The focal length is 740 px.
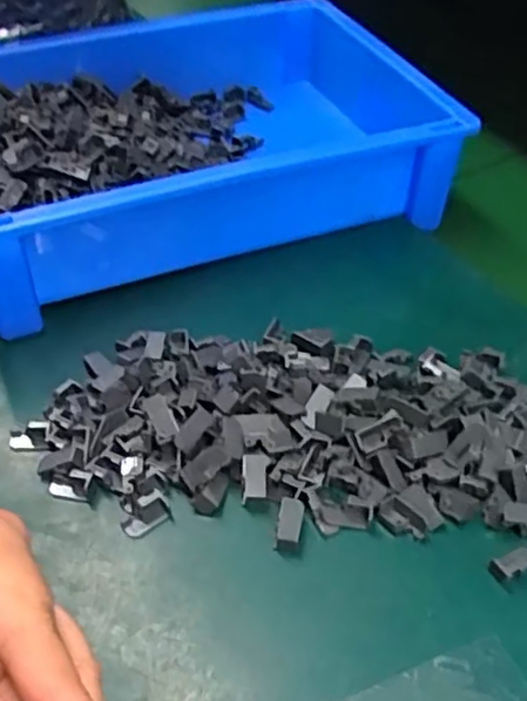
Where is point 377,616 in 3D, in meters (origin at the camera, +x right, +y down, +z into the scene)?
(0.047, 0.110, 0.289)

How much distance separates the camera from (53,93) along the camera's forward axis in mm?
511

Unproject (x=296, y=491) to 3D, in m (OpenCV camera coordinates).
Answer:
(0.015, 0.065, 0.327)

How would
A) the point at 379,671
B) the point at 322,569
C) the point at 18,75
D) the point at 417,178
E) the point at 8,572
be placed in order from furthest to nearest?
the point at 18,75
the point at 417,178
the point at 322,569
the point at 379,671
the point at 8,572

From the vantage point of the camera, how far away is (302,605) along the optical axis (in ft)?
0.97

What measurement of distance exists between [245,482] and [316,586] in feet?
0.19

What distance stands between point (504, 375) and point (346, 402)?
87 millimetres

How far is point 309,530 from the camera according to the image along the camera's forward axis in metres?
0.32

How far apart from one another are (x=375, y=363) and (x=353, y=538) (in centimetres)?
10.0

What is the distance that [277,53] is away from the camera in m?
0.58

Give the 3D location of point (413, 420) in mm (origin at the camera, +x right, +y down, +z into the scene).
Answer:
(71, 35, 346)

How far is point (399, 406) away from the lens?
348mm

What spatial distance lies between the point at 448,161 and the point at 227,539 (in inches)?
10.73

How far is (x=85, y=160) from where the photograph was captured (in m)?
0.46

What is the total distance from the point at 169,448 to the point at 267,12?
0.36m

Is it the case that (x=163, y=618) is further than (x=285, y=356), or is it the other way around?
(x=285, y=356)

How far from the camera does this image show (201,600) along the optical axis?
0.981ft

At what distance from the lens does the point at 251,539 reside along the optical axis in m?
0.32

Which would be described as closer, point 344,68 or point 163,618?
point 163,618

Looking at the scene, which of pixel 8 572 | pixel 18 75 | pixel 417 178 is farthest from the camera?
pixel 18 75

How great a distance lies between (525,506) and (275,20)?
409 mm

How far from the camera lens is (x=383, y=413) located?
34.7cm
